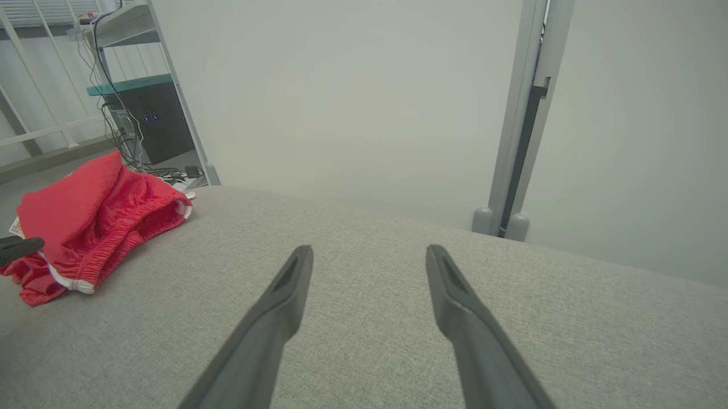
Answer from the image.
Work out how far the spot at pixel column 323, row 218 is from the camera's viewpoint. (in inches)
Approx. 15.4 in.

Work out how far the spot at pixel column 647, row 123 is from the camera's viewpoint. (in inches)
Approx. 16.7 in.

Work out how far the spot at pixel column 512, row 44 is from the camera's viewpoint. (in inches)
Approx. 18.3 in.

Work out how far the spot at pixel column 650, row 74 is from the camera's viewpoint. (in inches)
Approx. 15.6 in.

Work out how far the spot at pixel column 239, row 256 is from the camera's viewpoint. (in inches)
Approx. 12.4 in.

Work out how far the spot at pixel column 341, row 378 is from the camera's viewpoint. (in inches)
Approx. 7.3 in.

